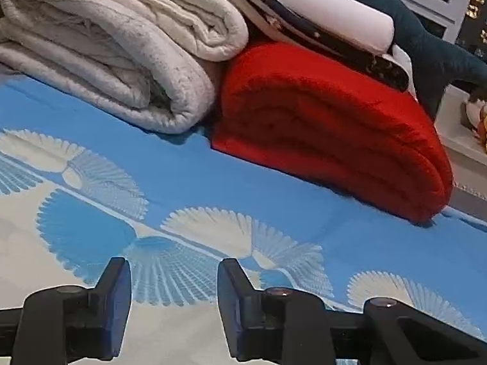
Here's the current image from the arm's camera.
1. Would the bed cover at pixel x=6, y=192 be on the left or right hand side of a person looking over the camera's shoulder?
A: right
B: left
B
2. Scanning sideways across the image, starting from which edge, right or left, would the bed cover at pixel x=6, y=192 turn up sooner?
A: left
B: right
A
